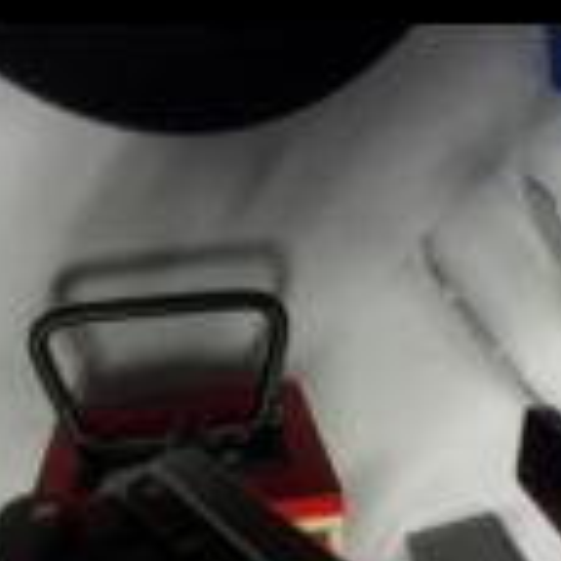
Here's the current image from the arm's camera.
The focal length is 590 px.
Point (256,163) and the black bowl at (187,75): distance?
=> 6.2 centimeters.
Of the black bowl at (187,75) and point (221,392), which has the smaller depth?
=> The black bowl at (187,75).
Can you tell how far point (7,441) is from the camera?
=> 27.6 centimeters.
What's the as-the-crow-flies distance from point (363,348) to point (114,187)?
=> 13.8 centimeters.
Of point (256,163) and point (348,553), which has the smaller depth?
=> Point (256,163).
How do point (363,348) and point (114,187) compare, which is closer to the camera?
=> Point (114,187).
